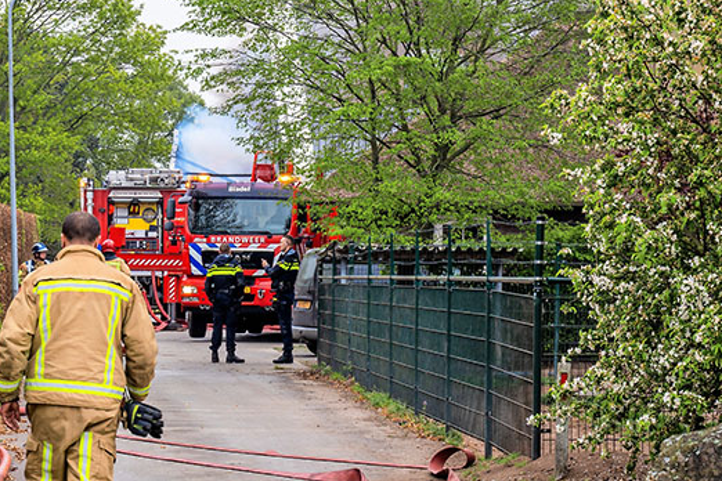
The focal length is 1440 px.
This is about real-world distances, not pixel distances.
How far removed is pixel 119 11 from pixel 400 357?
37.0m

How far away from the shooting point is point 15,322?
22.5 ft

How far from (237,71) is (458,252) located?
5.93m

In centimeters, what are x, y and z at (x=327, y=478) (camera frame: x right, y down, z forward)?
(-26, 183, 1097)

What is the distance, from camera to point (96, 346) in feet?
22.7

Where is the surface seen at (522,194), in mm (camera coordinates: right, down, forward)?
(2719, -777, 24348)

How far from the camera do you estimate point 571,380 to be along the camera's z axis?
10.5 meters

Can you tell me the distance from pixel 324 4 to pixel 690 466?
1749 centimetres

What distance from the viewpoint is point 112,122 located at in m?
51.9

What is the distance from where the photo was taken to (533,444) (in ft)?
37.2

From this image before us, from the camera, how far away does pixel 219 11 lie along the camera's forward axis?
2521cm

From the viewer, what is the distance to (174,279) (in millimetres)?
33500

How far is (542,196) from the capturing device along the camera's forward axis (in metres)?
24.4

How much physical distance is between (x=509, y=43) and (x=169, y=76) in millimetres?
30305

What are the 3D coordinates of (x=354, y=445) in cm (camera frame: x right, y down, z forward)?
(-6, 197, 1368)

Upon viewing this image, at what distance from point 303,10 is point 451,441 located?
1317cm

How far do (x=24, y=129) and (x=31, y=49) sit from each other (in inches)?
108

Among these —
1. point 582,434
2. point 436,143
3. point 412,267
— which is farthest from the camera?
point 436,143

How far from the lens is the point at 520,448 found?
11.7 meters

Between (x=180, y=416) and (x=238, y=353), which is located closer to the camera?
(x=180, y=416)

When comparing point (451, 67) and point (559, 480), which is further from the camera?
point (451, 67)

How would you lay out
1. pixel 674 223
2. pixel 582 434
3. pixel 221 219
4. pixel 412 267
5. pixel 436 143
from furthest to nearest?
pixel 221 219 → pixel 436 143 → pixel 412 267 → pixel 582 434 → pixel 674 223

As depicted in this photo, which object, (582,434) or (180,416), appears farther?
(180,416)
